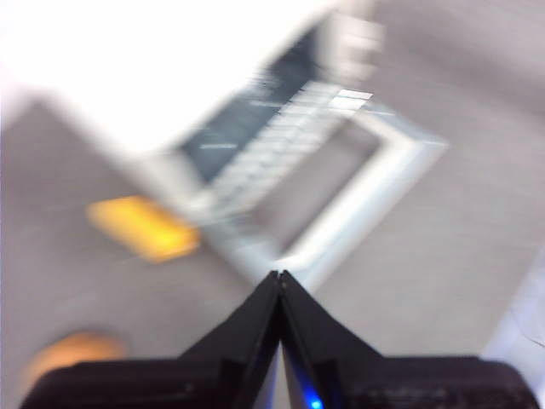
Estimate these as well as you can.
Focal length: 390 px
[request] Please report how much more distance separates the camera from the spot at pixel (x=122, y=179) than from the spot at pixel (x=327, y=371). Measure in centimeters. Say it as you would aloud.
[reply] Fifty-three centimetres
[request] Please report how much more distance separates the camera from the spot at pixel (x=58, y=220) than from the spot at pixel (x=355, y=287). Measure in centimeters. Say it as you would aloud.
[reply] Nine centimetres
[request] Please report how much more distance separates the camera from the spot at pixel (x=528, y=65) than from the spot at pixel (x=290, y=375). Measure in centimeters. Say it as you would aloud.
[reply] Forty-eight centimetres
